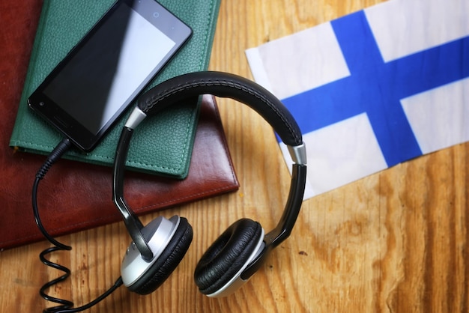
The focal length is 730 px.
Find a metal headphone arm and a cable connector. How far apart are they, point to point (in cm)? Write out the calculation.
Metal headphone arm: pixel (120, 198), depth: about 61.7 cm
Cable connector: pixel (54, 157), depth: about 65.8 cm
Offset in the image plane: about 7.4 cm
Depth offset = 65.8 - 61.7 = 4.1 cm
Total distance = sqrt(offset in the image plane^2 + depth offset^2) = sqrt(7.4^2 + 4.1^2) = 8.5 cm
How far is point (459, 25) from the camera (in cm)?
73.9
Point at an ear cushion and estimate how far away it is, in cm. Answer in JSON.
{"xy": [227, 255], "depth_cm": 61.3}
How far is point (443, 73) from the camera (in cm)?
73.2
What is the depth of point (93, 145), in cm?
66.7
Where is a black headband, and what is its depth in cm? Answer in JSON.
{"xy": [234, 93], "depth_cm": 62.5}
